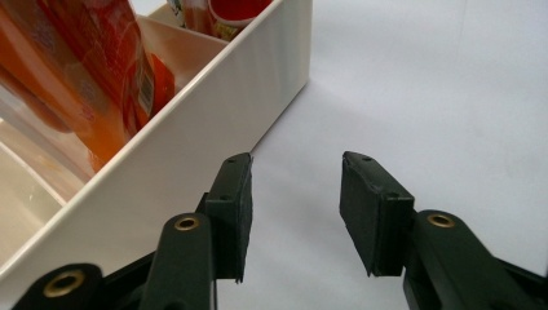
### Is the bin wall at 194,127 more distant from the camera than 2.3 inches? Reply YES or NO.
YES

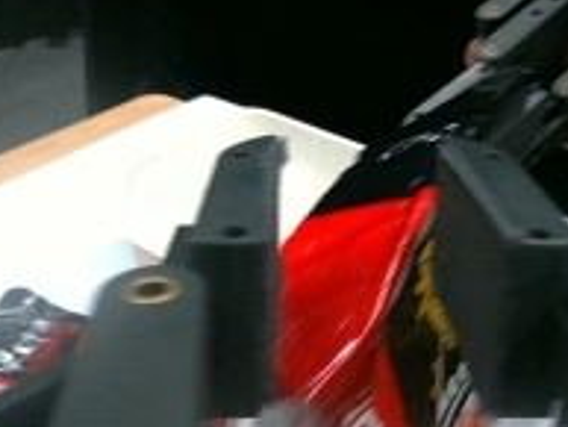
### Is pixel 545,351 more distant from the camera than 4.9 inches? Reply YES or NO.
NO

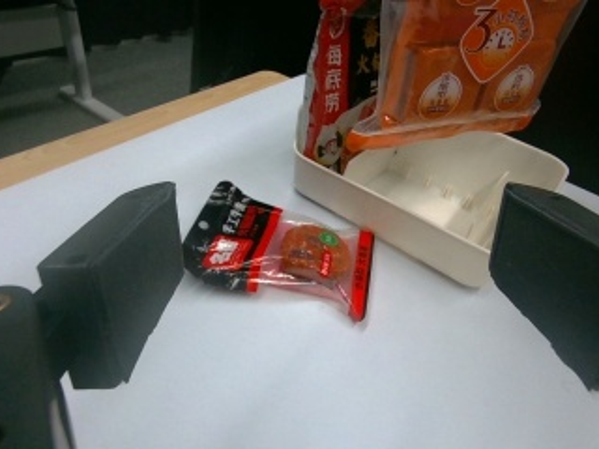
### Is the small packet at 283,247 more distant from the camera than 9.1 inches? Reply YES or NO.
YES

